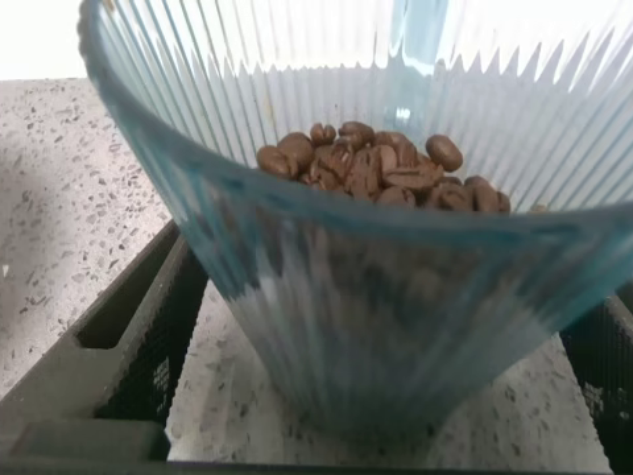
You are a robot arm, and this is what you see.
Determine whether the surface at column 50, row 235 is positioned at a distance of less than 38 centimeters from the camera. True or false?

true

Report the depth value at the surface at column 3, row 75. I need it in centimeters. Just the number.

23

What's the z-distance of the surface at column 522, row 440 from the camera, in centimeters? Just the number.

12

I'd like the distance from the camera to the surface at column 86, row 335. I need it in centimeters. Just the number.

8

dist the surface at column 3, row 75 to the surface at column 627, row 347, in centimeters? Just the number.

29

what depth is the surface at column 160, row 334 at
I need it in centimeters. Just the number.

9

